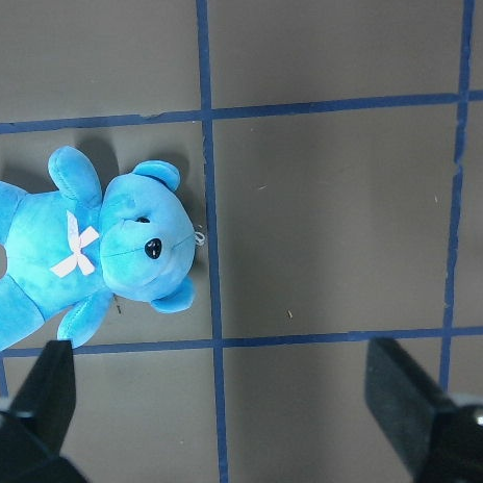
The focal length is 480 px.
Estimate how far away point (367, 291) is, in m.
0.485
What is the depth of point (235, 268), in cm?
48.5
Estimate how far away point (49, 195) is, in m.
0.443
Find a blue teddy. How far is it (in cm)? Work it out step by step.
Pixel: (82, 248)
Opposite edges: (64, 147), (92, 334)
Apparent size = √((92 - 64)² + (334 - 147)²) = 189 px
Physical size ≈ 16.9 cm
Depth = focal length · physical size / apparent size = 480 · 16.9 / 189 = 42.9 cm
